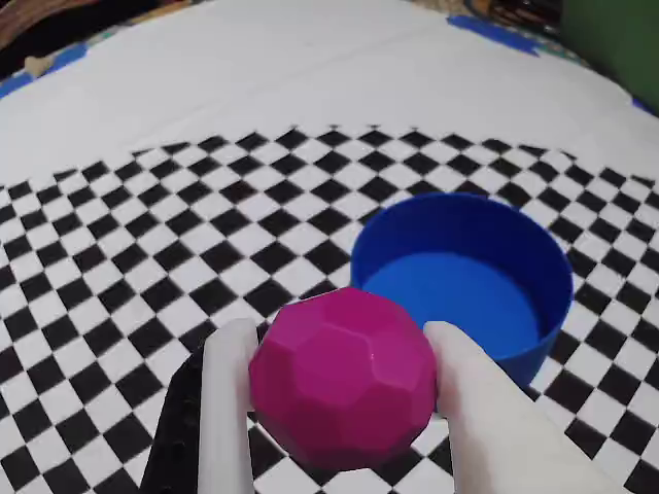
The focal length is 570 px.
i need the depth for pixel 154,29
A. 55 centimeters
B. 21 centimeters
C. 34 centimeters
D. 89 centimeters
A
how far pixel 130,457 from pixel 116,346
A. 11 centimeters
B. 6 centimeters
B
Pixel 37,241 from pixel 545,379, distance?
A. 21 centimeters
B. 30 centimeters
B
